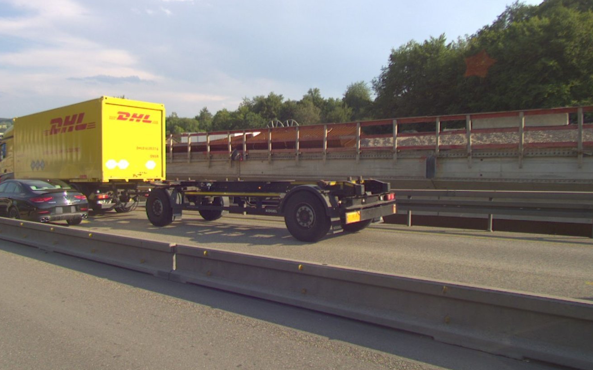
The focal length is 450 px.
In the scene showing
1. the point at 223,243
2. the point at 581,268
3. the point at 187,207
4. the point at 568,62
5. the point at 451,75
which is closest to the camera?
the point at 581,268

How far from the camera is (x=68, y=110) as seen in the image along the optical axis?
1521 cm

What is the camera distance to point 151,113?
15.5 metres

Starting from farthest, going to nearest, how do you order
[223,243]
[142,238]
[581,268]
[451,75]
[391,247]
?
[451,75], [142,238], [223,243], [391,247], [581,268]

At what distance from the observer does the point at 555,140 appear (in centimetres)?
1731

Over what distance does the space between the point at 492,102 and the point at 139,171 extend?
57378 mm

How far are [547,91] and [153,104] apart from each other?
5200cm

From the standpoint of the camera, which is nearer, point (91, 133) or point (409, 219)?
point (409, 219)

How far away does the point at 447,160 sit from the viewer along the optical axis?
57.8 ft

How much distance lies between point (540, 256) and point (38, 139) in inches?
666

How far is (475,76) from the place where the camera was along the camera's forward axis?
65.8m

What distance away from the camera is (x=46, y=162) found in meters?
16.2

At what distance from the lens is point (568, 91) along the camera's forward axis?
55823mm

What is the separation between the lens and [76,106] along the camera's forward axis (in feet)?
48.7

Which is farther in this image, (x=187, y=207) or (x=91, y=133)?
(x=91, y=133)

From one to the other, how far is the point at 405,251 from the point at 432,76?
70.3 m

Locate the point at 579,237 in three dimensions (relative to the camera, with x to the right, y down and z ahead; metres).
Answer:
(5.90, 1.08, 10.20)

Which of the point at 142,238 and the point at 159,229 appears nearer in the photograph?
the point at 142,238

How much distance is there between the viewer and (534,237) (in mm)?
10272

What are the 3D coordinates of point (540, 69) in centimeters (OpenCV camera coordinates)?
(2843, -1332, 5604)

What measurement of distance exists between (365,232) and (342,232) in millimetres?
573

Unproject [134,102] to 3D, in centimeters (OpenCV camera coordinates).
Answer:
(-561, -277, 1488)

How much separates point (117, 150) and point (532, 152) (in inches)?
552
